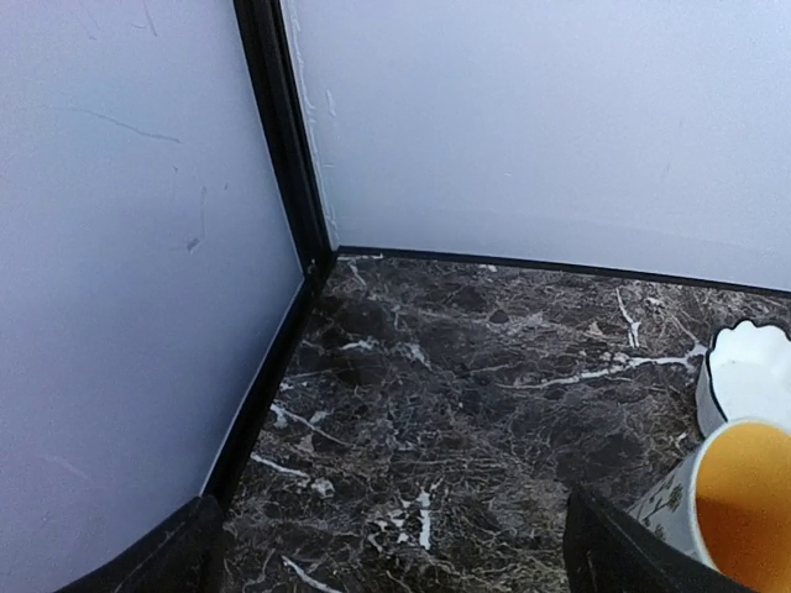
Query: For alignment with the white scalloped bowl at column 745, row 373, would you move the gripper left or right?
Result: right
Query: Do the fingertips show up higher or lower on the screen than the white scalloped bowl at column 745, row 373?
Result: lower
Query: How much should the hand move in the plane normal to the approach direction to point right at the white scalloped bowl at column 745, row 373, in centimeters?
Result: 29.1 cm right, 7.3 cm down
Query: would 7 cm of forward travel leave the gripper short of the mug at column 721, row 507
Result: nope
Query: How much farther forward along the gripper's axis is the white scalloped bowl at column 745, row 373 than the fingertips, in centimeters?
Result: 14.8 cm
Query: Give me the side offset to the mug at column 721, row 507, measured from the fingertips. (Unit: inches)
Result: 6.5 in right
